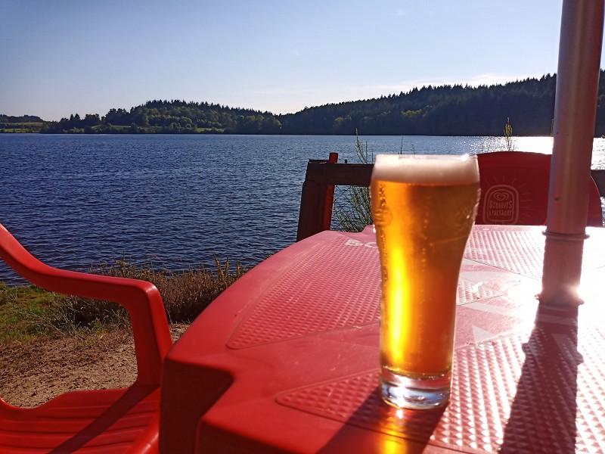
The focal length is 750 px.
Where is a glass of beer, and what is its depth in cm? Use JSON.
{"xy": [420, 268], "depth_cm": 57.3}
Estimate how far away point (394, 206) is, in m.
0.576
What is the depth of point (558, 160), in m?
0.710
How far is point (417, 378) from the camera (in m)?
0.564
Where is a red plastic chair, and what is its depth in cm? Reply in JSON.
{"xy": [521, 189], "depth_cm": 186.2}
